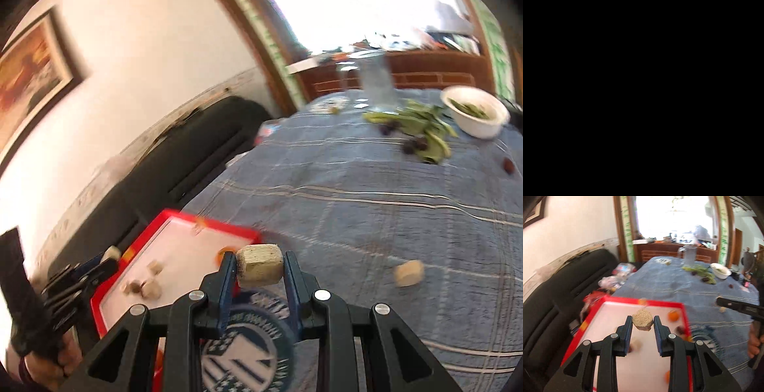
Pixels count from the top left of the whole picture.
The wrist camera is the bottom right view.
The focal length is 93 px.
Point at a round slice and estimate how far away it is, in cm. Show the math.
Position in the image: (642, 320)
Edge pixels: (636, 311), (650, 329)
Size in pixels = √((650 - 636)² + (329 - 311)²) = 23 px
True size ≈ 3.0 cm
Depth = focal length × true size / size in pixels = 93 × 3.0 / 23 = 12.1 cm
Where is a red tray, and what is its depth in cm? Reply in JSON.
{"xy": [628, 300], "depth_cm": 28.5}
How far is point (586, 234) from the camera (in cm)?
88.8
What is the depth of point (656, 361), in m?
0.151
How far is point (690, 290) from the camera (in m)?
0.345
